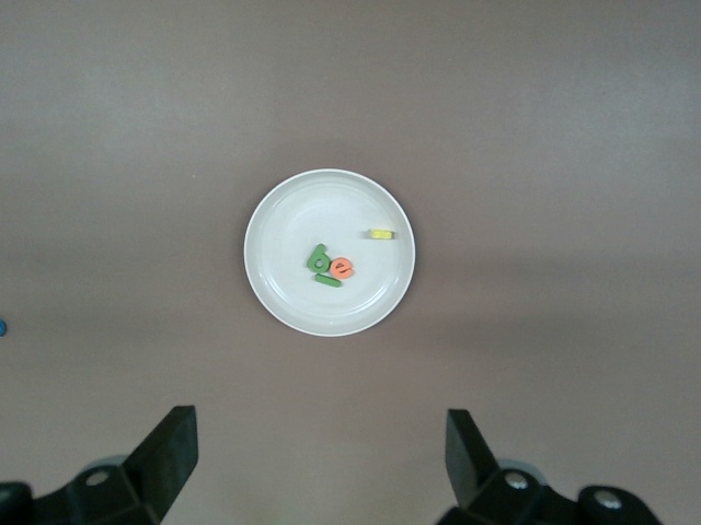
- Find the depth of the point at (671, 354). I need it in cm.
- approx. 54.0 cm
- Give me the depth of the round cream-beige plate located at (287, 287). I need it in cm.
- approx. 51.6 cm
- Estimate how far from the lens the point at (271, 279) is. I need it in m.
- approx. 0.510 m
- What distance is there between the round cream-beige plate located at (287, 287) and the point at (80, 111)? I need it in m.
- approx. 0.309 m
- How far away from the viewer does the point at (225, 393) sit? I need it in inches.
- approx. 21.8 in
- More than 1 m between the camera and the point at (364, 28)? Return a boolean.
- false
